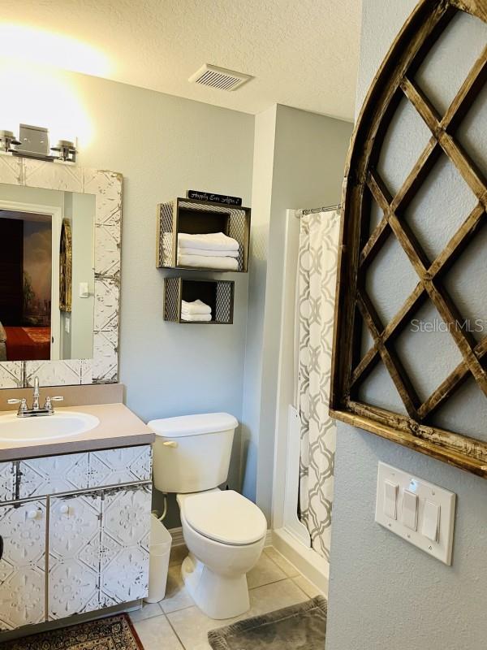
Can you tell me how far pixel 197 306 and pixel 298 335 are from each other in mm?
592

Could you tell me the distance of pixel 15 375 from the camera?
7.70ft

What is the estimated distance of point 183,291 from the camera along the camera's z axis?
2705mm

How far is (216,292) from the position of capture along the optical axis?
2779 mm

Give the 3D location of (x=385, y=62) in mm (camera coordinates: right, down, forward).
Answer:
(249, -460, 872)

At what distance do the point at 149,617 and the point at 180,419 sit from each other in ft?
2.96

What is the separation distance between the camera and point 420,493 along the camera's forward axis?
0.83 metres

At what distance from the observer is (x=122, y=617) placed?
2.16 meters

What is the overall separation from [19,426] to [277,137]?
1.94 m

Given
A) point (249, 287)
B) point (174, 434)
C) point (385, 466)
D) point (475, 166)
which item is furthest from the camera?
point (249, 287)

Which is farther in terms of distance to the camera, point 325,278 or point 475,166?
point 325,278

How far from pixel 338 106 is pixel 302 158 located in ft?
1.06

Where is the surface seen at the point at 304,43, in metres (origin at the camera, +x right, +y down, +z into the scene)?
(0.24, -1.12, 1.98)

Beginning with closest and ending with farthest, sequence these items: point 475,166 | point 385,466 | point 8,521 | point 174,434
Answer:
1. point 475,166
2. point 385,466
3. point 8,521
4. point 174,434

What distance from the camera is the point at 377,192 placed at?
911 millimetres

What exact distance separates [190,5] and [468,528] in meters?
1.83

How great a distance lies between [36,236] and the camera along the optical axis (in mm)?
2326

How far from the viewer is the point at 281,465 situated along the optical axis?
2.86 meters

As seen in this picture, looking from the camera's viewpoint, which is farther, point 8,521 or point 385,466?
point 8,521

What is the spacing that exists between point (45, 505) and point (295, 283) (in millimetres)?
1657

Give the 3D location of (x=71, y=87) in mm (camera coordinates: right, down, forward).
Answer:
(-818, -1131, 2361)

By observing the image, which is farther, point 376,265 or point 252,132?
point 252,132

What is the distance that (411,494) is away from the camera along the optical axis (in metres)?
0.85
